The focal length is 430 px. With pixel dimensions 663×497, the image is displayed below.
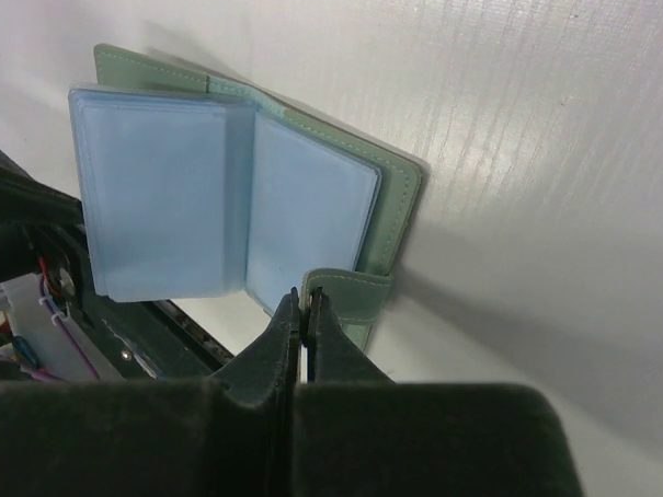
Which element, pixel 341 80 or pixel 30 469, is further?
pixel 341 80

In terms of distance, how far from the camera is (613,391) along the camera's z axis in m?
0.123

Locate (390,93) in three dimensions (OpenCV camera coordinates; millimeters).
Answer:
(19, -49, 136)

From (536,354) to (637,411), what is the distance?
0.029 meters

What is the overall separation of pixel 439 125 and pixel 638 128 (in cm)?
5.0

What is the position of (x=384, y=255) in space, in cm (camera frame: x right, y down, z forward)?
(1.9, 0.3, 15.6)

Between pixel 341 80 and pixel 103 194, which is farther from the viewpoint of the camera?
pixel 103 194

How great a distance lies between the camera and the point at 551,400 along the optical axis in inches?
5.34

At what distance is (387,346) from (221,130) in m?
0.109

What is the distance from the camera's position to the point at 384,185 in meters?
0.147

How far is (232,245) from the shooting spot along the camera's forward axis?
20.0 cm

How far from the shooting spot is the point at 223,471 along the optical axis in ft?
0.139

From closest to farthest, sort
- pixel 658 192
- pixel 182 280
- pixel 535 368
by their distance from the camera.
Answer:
1. pixel 658 192
2. pixel 535 368
3. pixel 182 280

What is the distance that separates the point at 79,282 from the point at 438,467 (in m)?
0.458

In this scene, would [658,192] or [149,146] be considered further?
[149,146]

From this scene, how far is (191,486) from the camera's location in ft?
0.107

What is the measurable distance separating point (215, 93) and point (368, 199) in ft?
0.280

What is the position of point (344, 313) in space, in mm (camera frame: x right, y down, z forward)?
(5, 24, 158)

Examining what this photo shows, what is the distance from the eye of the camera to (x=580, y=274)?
4.63 inches

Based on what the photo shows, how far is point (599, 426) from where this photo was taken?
0.128 m

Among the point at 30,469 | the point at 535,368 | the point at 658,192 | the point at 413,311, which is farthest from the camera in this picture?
the point at 413,311

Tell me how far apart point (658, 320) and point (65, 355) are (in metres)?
0.655

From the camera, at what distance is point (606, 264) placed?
113 mm
